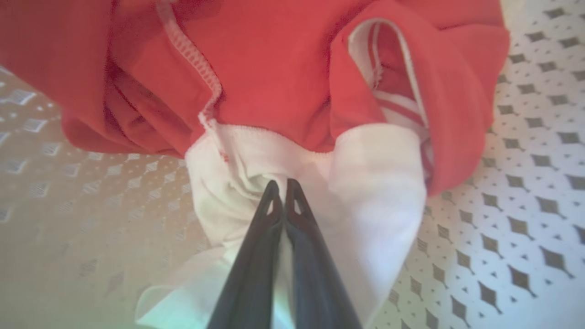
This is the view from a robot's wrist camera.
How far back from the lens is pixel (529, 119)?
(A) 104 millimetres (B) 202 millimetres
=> (A) 104 millimetres
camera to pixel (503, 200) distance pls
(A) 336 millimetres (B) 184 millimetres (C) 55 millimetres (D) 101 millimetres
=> (D) 101 millimetres
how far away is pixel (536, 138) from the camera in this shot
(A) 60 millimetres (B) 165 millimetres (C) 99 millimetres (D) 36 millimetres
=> (C) 99 millimetres
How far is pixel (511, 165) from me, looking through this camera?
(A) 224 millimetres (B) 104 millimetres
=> (B) 104 millimetres
